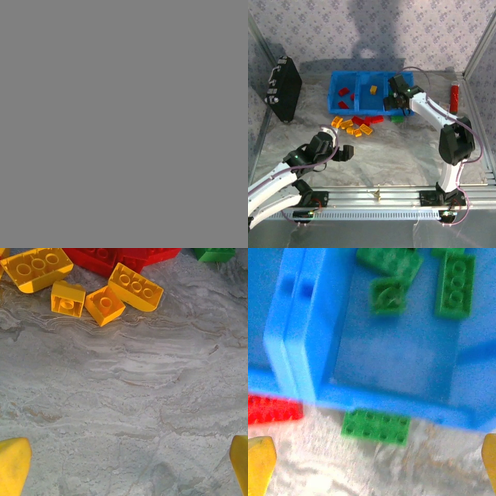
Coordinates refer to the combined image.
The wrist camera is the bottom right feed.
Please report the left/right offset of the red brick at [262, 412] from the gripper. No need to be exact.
Left: 0.11 m

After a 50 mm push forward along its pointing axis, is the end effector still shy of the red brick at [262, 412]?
Yes

